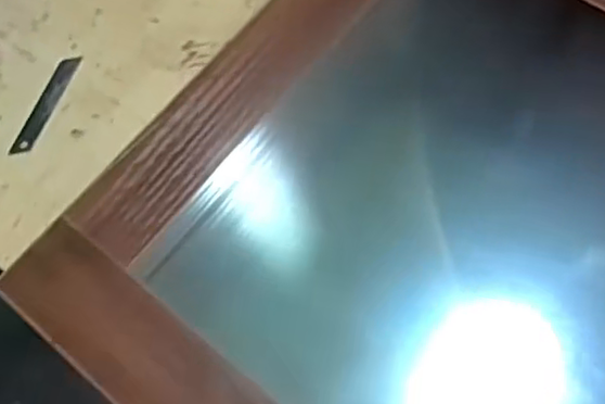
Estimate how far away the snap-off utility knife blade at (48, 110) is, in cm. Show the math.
Endpoints: (74, 57), (18, 154)
Physical size ≈ 9.6 cm
Apparent size = √((74 - 18)² + (154 - 57)²) = 112 px
Focal length ≈ 700 px
Depth = focal length · physical size / apparent size = 700 · 9.6 / 112 = 60.0 cm
